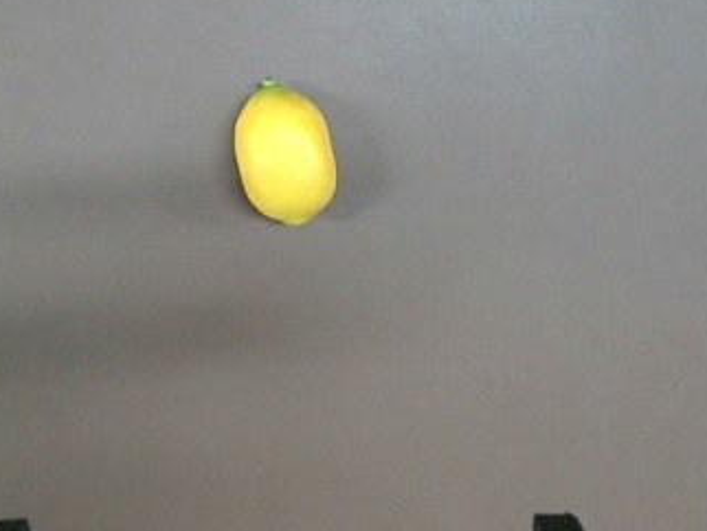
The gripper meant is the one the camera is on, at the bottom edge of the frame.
what depth is the lemon at
=> 19.9 in.
In the gripper's frame of reference, is the lemon up or down from the jaws' axis, and how much?
=> 2.4 in up.
For the next grasp on the lemon, shift left or shift right?
=> Left.
